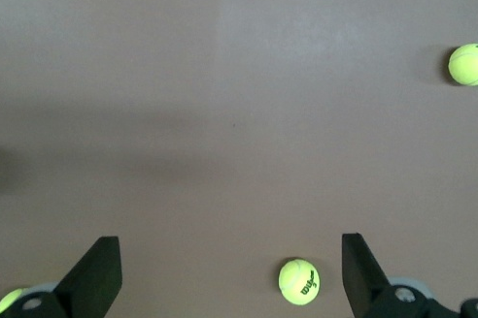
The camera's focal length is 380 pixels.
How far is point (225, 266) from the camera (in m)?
0.653
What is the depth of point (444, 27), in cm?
62.0
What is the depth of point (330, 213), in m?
0.648
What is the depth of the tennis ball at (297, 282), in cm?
61.8
